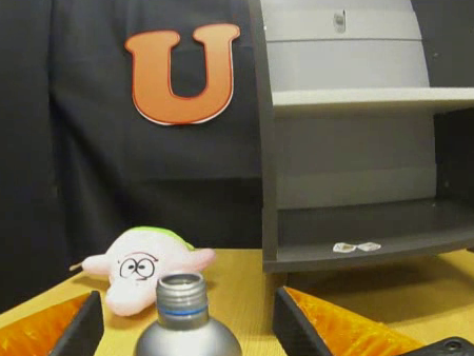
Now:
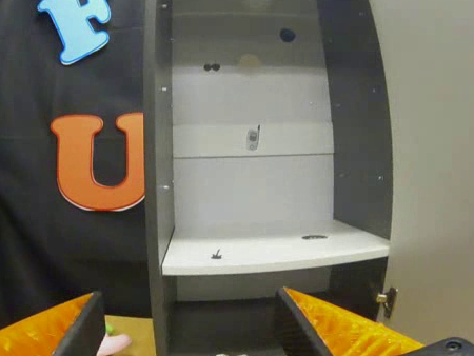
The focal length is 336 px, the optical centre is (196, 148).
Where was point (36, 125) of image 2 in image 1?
[110, 47]
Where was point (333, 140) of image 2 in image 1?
[418, 26]
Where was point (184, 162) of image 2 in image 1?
[275, 46]
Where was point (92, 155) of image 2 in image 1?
[169, 68]
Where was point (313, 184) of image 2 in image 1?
[406, 71]
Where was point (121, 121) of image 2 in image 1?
[199, 33]
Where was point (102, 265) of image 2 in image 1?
[181, 186]
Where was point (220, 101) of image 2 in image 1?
out of view
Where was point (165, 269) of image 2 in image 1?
[278, 96]
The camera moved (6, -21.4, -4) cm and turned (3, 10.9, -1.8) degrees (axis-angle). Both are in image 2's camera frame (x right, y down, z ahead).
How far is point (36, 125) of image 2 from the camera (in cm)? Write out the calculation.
Match in image 1: (110, 47)
Lens distortion: too large to triangulate
Depth by eye ≈ 87.3 cm
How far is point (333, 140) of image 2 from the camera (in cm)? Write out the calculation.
Match in image 1: (418, 26)
Lens distortion: too large to triangulate
Depth by eye ≈ 66.7 cm
